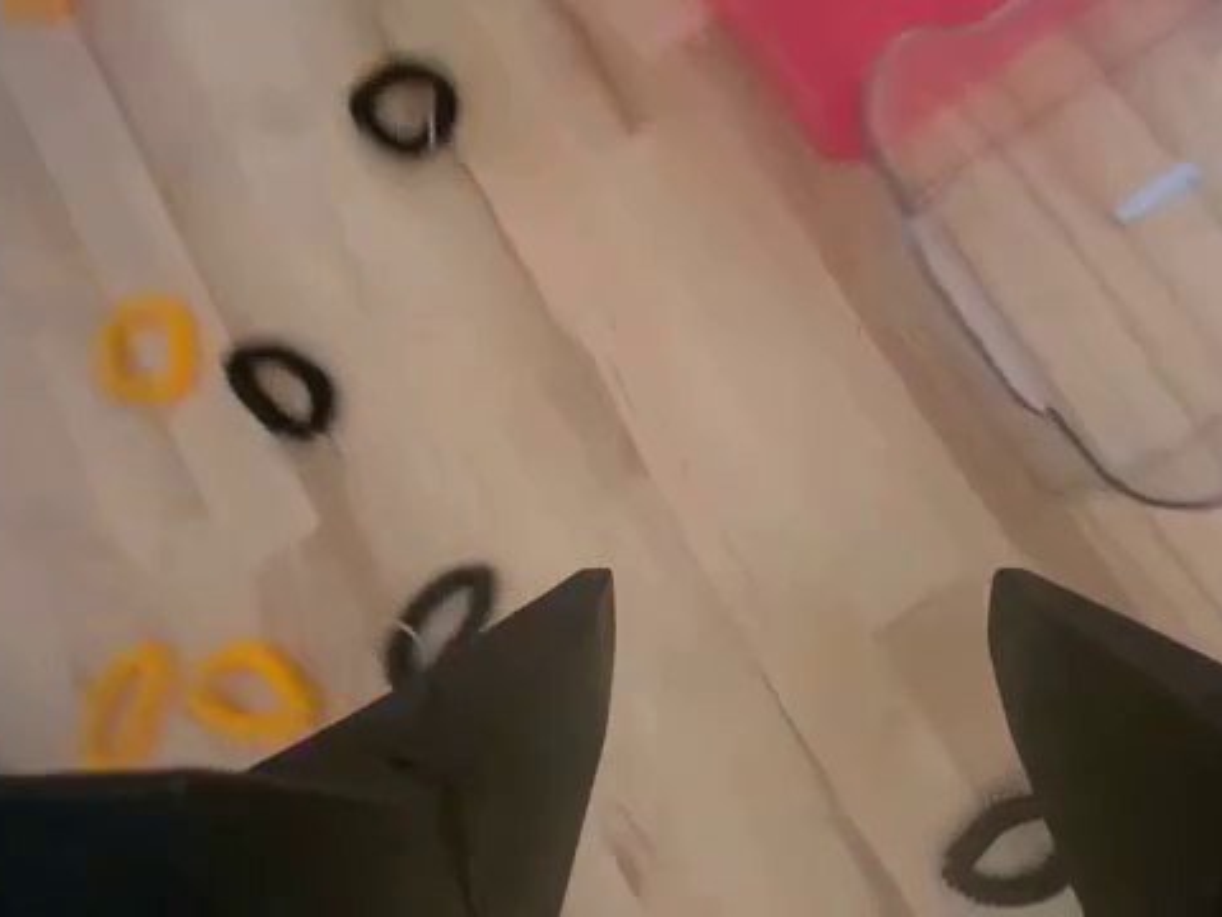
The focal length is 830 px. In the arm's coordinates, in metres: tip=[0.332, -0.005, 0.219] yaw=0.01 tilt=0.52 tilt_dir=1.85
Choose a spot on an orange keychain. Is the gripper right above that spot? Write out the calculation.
Orange keychain: at (146, 314)
Spot straight below the gripper: (842, 585)
Offset right in the image: about -0.327 m
Offset up in the image: about 0.124 m
Image right, in the arm's axes = (cos(yaw), sin(yaw)) = (cos(0.01), sin(0.01)) = (1.000, 0.010)
Image up, in the arm's axes = (-sin(yaw), cos(yaw)) = (-0.010, 1.000)
Move = offset right * image right + offset up * image up = -0.327 * (1.000, 0.010) + 0.124 * (-0.010, 1.000) = (-0.328, 0.121) m
New position = tip + move = (0.332, -0.005) + (-0.328, 0.121) = (0.004, 0.116) m
Length of the move = sqrt((-0.328)^2 + 0.121^2) = 0.350 m
Lined up (within 0.02 m)? 0.350 >= 0.02, so no
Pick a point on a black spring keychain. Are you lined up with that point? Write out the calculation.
Black spring keychain: at (469, 582)
Spot straight below the gripper: (842, 585)
Offset right in the image: about -0.164 m
Offset up in the image: about 0.001 m
Image right, in the arm's axes = (cos(yaw), sin(yaw)) = (cos(0.01), sin(0.01)) = (1.000, 0.010)
Image up, in the arm's axes = (-sin(yaw), cos(yaw)) = (-0.010, 1.000)
Move = offset right * image right + offset up * image up = -0.164 * (1.000, 0.010) + 0.001 * (-0.010, 1.000) = (-0.164, -0.001) m
New position = tip + move = (0.332, -0.005) + (-0.164, -0.001) = (0.168, -0.006) m
Length of the move = sqrt((-0.164)^2 + (-0.001)^2) = 0.164 m
Lined up (within 0.02 m)? 0.164 >= 0.02, so no
